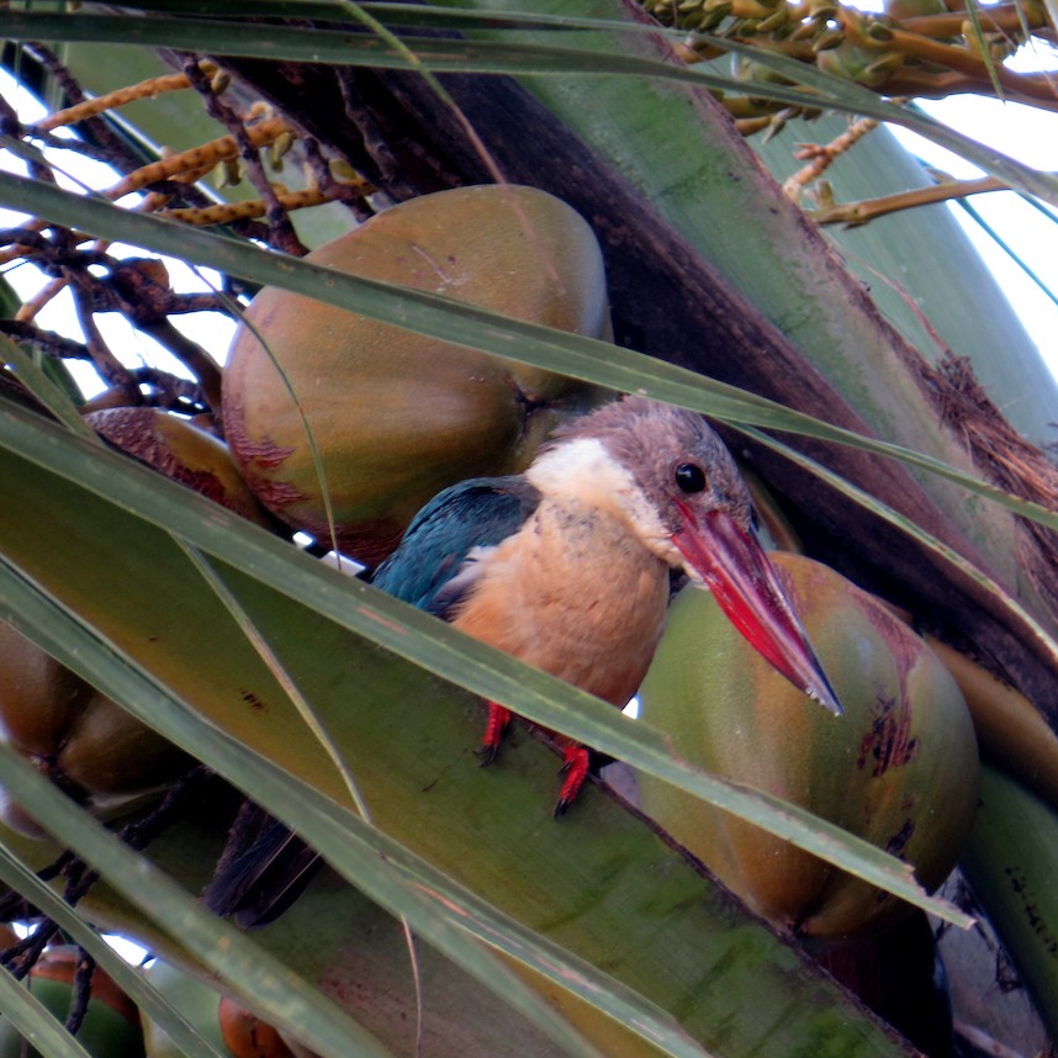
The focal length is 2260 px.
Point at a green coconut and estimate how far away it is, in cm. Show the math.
Position in the image: (814, 751)
Edges: (687, 588), (930, 888)
Span in pixels = sqrt((930 - 687)**2 + (888 - 588)**2) = 386 px
Physical span ~ 11.8 cm
Distance from the camera = focal length * physical span / span in pixels = 2260 * 11.8 / 386 = 69.1 cm
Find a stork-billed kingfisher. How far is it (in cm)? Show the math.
Position in the image: (567, 588)
Edges: (202, 895), (731, 465)
Span in pixels = sqrt((731 - 202)**2 + (895 - 465)**2) = 682 px
Physical span ~ 24.0 cm
Distance from the camera = focal length * physical span / span in pixels = 2260 * 24.0 / 682 = 79.5 cm
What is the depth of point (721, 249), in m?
0.788
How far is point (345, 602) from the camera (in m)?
0.450
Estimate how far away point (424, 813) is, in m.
0.588
